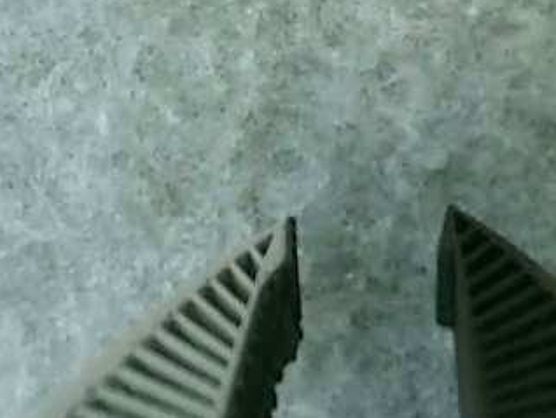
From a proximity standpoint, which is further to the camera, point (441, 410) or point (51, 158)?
point (51, 158)

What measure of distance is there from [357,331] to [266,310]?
40mm

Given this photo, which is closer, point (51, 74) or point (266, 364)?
point (266, 364)

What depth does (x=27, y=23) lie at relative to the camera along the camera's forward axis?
176 mm

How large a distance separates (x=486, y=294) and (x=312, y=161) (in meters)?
0.056

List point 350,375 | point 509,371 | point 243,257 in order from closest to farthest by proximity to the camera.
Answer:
point 509,371
point 243,257
point 350,375

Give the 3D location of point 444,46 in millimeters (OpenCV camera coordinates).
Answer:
(32, -31, 149)

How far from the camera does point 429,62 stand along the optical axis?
0.150 m

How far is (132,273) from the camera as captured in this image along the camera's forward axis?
0.162 m

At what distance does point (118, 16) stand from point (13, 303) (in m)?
0.062

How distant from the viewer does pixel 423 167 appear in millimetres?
147

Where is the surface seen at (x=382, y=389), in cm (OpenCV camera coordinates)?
(1.9, 3.2, 14.5)

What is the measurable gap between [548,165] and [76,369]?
0.098 metres

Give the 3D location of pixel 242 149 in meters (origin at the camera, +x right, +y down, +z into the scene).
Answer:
(-0.007, -0.012, 0.159)

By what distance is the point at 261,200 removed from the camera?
0.156m

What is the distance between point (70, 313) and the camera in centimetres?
16.4

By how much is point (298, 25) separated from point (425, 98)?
31 mm

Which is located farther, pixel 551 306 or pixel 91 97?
pixel 91 97

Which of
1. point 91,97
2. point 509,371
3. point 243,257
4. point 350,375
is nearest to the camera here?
point 509,371

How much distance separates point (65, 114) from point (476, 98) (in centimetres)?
8.5

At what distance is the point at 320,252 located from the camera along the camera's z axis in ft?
0.496

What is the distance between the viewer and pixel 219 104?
16.1 centimetres

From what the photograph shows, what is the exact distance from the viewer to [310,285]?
0.151m
